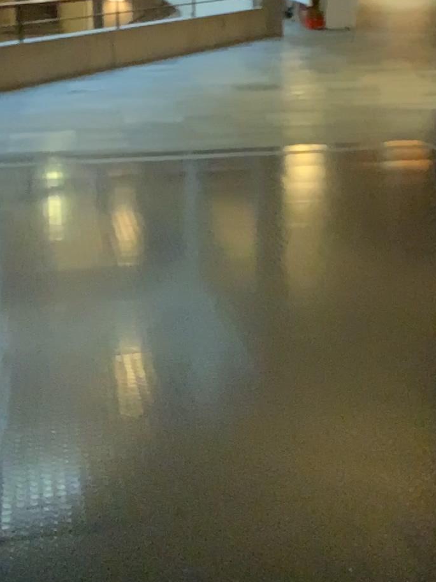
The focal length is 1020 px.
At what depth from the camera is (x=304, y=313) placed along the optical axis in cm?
403

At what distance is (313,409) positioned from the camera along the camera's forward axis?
3312mm

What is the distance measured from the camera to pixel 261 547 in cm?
256

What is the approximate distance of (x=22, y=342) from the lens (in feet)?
13.1

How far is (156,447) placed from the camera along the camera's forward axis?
3.09 meters

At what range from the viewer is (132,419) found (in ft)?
10.8

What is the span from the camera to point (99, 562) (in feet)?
8.30

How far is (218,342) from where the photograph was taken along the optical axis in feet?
12.7
